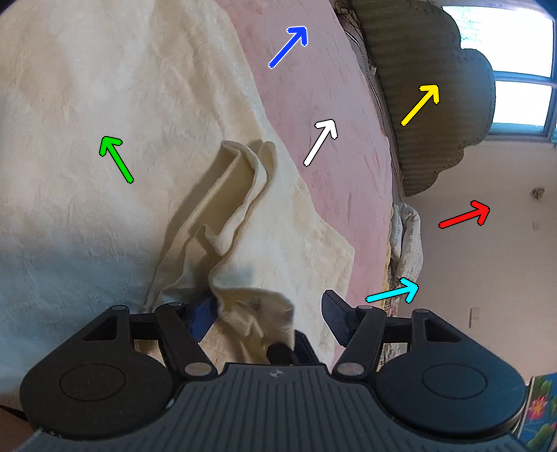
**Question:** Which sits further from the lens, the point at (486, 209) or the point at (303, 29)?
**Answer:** point at (486, 209)

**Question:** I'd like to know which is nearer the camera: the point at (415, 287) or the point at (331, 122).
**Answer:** point at (331, 122)

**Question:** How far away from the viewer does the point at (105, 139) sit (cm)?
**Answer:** 9.4

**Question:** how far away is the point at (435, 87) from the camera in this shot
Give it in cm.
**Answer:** 117.5

